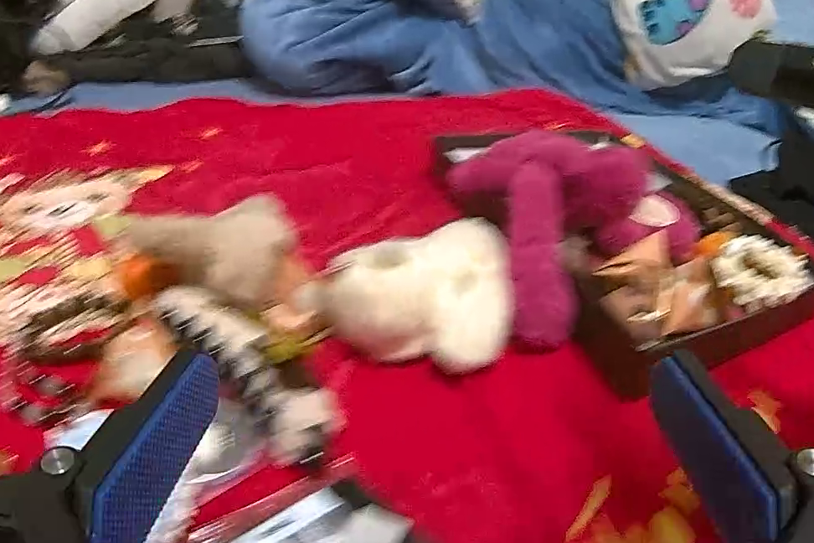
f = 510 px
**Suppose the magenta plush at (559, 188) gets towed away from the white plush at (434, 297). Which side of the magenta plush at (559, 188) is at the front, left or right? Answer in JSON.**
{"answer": "right"}

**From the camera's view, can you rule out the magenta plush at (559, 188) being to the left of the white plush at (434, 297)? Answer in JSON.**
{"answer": "yes"}

